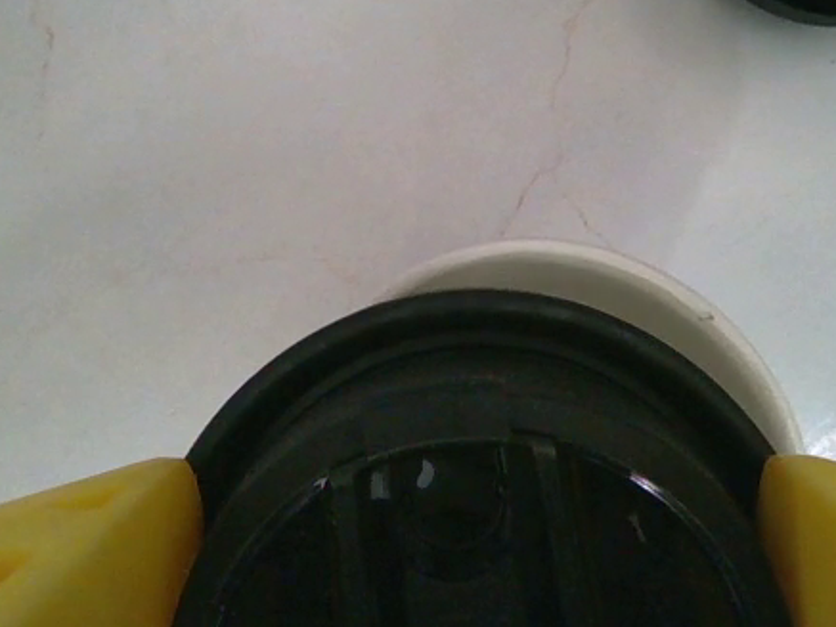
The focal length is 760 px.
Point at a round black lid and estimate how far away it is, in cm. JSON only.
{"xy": [471, 480], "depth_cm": 7.9}
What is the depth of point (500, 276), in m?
0.130
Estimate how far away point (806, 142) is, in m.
0.241
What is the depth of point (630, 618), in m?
0.082
